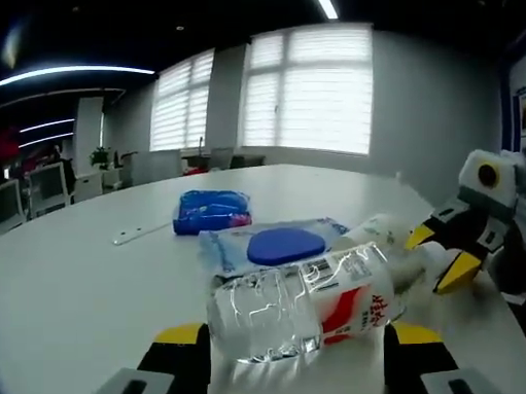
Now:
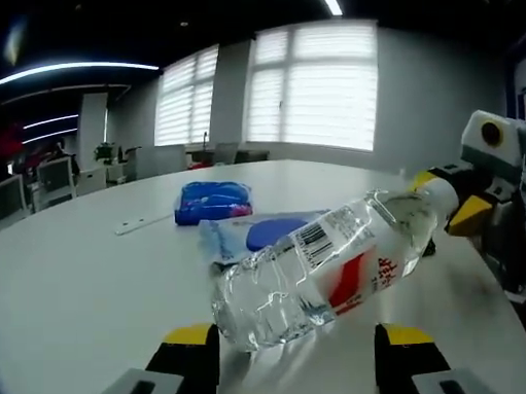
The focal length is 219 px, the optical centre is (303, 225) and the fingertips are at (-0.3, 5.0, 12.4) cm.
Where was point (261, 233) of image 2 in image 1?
[262, 243]
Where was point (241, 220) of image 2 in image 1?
[241, 230]
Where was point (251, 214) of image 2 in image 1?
[251, 224]
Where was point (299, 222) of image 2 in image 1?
[298, 232]
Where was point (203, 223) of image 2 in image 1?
[203, 234]
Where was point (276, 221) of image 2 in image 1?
[276, 231]
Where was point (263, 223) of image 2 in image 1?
[262, 233]
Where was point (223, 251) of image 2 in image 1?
[225, 263]
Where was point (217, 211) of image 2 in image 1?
[217, 221]
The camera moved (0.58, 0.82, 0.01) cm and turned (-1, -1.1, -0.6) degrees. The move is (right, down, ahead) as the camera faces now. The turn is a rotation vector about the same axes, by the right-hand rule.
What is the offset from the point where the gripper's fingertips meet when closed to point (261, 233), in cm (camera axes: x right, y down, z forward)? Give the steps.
In image 1: (262, 243)
Lens distortion: small
Without the rotation = (262, 243) rotated by (1, 1.1, 0.6) degrees = (266, 239)
Parallax in y = 239 - 233 = 6 px, too small to triangulate
Estimated depth ≈ 28.1 cm
Right of the camera = (x - centre x) * depth / focal length = (261 - 303) * 28.1 / 219 = -5.4 cm
Down from the camera = (y - centre y) * depth / focal length = (233 - 225) * 28.1 / 219 = 1.0 cm
From the fingertips = (right, down, depth) - fingertips = (-5.4, 1.0, 28.1) - (-0.3, 5.0, 12.4) = (-5.1, -4.0, 15.7) cm
Between the fingers? no
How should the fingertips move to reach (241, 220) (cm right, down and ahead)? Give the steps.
In image 1: (241, 230)
Lens distortion: small
Without the rotation = (241, 230) rotated by (1, 1.1, 0.6) degrees = (246, 226)
Parallax in y = 226 - 220 = 6 px, too small to triangulate
Estimated depth ≈ 30.6 cm
Right of the camera ≈ -8.9 cm
Down from the camera ≈ -0.7 cm
From the fingertips = (right, down, depth) - fingertips = (-8.9, -0.7, 30.6) - (-0.3, 5.0, 12.4) = (-8.6, -5.7, 18.2) cm
Between the fingers? no
